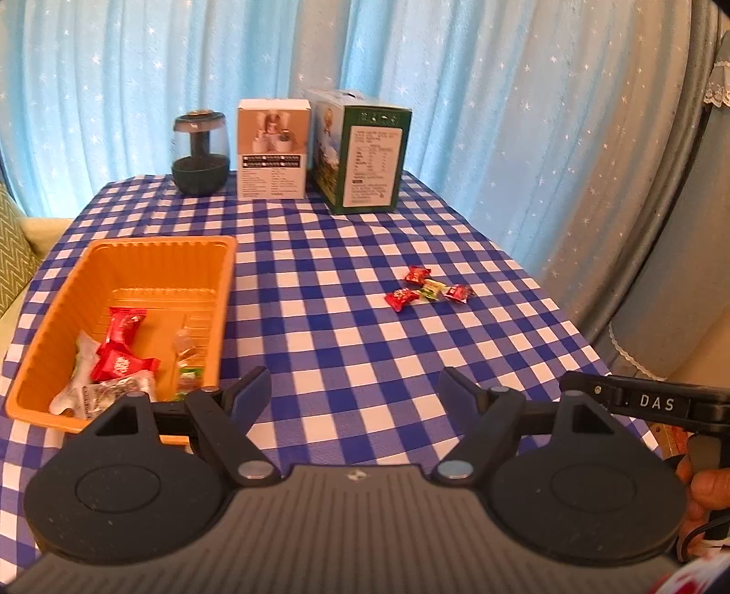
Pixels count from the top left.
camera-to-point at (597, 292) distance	1.10 meters
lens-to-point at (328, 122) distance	0.56 meters
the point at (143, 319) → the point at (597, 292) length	1.42 meters
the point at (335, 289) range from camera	0.45 meters
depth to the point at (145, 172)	0.87 meters
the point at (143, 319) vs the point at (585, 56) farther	the point at (585, 56)
